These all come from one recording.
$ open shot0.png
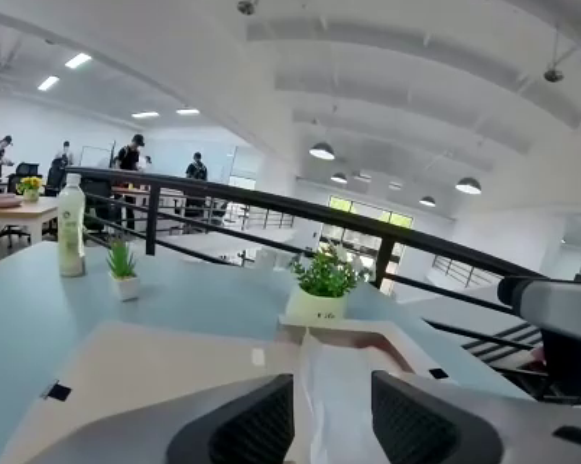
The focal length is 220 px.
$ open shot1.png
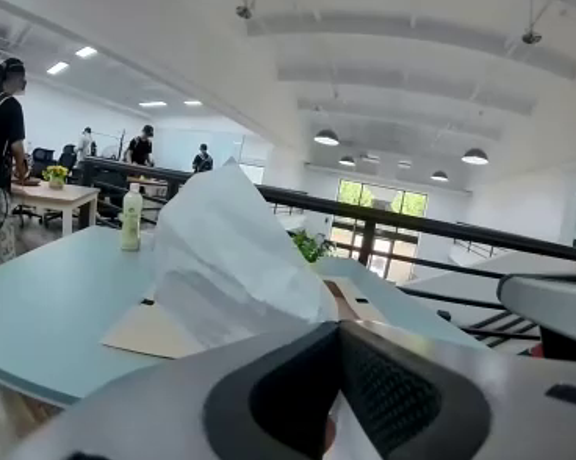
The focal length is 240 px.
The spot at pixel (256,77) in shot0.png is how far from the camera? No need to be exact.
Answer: From where the picture was taken, the spot at pixel (256,77) in shot0.png is about 4.1 m away.
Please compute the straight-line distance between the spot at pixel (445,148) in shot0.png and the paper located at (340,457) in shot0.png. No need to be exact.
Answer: The spot at pixel (445,148) in shot0.png and the paper located at (340,457) in shot0.png are 6.1 m apart.
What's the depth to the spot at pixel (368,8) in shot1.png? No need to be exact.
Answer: The spot at pixel (368,8) in shot1.png is at a depth of 2.4 m.
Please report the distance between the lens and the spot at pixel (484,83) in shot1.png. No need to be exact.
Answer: Looking through the camera, the spot at pixel (484,83) in shot1.png is about 3.0 m away.
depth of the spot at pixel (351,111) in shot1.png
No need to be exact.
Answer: The estimated depth of the spot at pixel (351,111) in shot1.png from the camera is 5.4 m.
